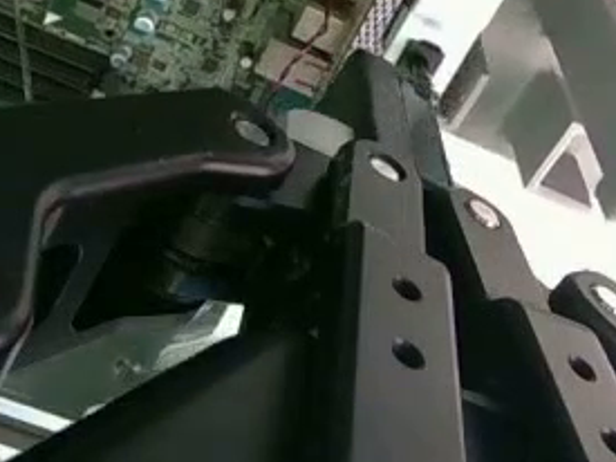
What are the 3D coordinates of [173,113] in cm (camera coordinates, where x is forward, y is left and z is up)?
(10.5, 1.6, 1.4)

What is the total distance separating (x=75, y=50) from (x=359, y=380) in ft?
1.042

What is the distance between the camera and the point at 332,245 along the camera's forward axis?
99mm

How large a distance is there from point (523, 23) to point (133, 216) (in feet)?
0.980

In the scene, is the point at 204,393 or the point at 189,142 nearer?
the point at 204,393

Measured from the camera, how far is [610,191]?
10.04 inches

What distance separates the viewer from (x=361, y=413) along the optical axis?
73 millimetres

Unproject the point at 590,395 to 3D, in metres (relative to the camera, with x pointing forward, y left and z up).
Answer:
(0.091, -0.028, -0.016)

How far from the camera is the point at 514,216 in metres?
0.428

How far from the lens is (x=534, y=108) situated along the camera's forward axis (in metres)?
0.380

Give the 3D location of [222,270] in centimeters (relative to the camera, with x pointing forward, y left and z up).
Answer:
(10.9, 1.0, -0.5)

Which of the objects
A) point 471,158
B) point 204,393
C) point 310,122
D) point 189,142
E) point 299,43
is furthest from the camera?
point 471,158

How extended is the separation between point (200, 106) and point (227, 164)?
0.011 m

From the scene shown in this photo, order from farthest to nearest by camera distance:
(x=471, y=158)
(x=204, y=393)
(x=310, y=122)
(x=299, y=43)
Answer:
(x=471, y=158) > (x=299, y=43) > (x=310, y=122) > (x=204, y=393)

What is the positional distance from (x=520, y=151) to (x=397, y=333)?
12.20 inches

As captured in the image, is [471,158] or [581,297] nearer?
[581,297]

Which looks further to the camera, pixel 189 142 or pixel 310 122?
pixel 310 122

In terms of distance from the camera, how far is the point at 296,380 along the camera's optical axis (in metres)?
0.086

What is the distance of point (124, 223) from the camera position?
0.097 meters

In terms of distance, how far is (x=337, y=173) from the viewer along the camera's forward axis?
0.117m

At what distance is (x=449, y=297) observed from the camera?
96 millimetres

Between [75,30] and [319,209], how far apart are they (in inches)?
11.06

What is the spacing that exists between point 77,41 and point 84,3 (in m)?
0.022
